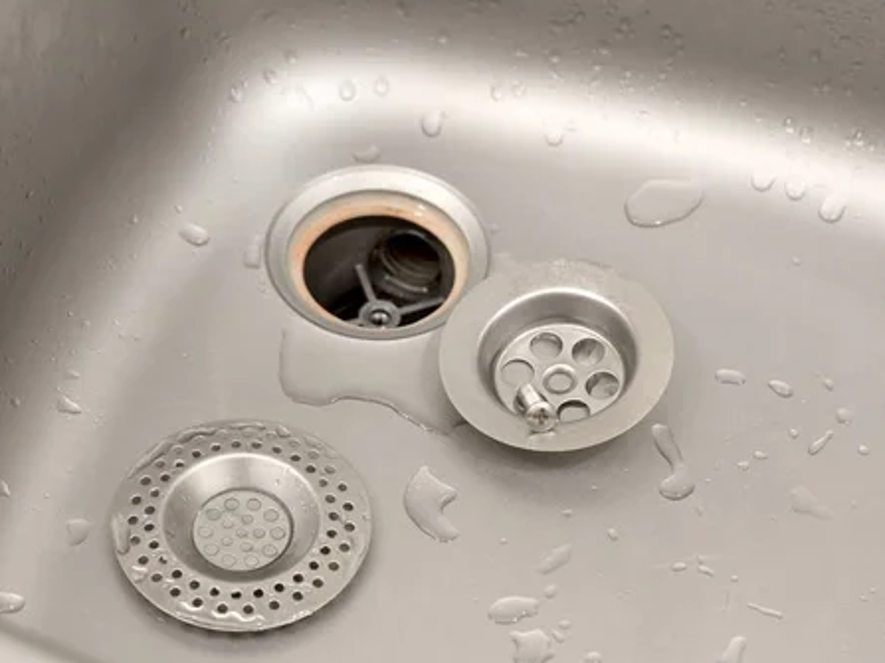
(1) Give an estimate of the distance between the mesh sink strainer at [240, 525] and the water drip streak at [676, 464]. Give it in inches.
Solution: It's about 5.2 inches.
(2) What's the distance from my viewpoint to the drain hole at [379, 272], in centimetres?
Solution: It's about 65.5 centimetres away.
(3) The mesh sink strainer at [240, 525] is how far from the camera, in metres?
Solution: About 0.582 metres from the camera.
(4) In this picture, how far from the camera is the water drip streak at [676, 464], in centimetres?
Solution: That's 60.1 centimetres.
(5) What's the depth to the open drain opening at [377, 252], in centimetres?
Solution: 65.4 centimetres, roughly.
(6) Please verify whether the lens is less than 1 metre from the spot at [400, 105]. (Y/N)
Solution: Y
